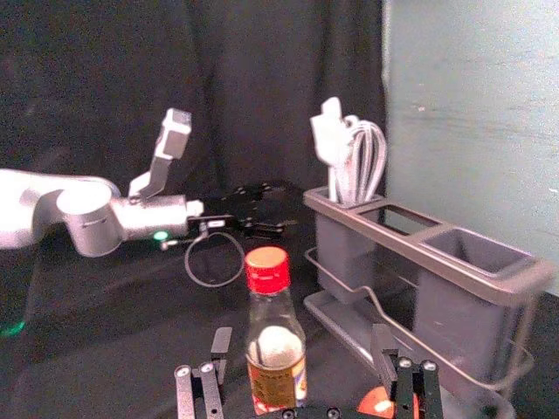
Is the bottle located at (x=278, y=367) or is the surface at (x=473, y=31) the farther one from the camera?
The surface at (x=473, y=31)

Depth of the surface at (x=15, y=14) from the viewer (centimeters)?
64.6 cm

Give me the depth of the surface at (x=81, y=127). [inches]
29.4 in

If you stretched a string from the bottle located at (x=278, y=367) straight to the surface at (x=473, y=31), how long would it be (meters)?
0.798 m

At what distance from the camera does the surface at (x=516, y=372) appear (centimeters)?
24.3 cm

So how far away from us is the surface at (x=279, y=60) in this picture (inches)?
34.2 in

